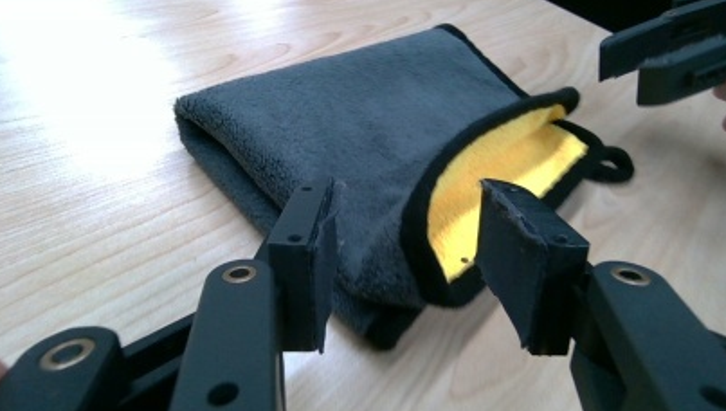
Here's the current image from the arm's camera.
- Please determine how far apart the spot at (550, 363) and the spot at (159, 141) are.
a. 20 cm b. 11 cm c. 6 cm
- a. 20 cm
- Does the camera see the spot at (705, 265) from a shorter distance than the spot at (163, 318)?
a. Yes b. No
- b. No
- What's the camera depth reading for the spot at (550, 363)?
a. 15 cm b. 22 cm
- a. 15 cm
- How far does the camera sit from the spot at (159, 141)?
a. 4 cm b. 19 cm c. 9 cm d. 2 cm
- b. 19 cm
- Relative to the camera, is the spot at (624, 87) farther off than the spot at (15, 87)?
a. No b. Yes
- b. Yes
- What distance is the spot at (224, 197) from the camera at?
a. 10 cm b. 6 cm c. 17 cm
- c. 17 cm
